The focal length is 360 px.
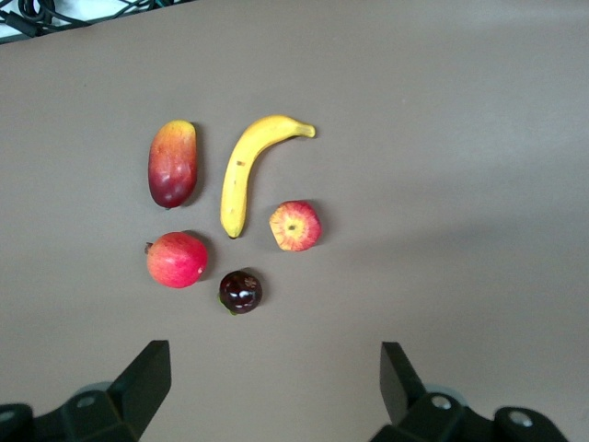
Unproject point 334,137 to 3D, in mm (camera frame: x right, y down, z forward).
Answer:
(52, -123, 505)

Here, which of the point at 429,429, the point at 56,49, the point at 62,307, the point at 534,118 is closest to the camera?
the point at 429,429

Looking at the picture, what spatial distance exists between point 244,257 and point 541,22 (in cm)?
51.8

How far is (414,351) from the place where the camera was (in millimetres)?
527

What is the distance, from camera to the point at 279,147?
0.512m

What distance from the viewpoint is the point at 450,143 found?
49.4 centimetres

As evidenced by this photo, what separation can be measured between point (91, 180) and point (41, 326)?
0.250m

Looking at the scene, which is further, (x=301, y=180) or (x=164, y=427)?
(x=164, y=427)

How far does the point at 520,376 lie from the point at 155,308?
556 mm

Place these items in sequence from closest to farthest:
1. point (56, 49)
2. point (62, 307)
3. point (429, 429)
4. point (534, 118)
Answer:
point (429, 429) < point (534, 118) < point (56, 49) < point (62, 307)

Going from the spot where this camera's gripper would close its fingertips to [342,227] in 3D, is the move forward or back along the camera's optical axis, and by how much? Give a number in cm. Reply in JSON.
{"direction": "forward", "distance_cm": 35.2}

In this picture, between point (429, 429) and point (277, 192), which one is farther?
point (277, 192)

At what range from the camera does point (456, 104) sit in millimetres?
489

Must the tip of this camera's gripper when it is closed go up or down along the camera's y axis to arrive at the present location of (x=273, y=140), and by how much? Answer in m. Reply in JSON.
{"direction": "up", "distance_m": 0.176}

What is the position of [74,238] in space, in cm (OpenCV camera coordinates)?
(-34.5, 2.0, 54.6)

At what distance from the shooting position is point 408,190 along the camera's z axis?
1.655 ft

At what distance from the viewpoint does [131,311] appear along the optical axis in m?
0.552

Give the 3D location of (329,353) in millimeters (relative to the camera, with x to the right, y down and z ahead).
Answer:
(48, 193, 537)

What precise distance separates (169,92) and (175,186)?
14.6 centimetres

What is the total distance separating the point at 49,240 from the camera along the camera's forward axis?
0.549m

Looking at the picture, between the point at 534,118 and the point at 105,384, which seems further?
the point at 105,384

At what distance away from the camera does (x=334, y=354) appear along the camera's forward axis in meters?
0.536

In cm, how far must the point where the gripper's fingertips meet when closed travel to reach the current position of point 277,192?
37.1

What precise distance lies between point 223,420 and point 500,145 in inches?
22.91

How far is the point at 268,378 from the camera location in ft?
1.797

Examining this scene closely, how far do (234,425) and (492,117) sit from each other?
598 mm

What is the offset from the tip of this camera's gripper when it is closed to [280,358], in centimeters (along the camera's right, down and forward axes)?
(-1.6, 14.2, 37.9)
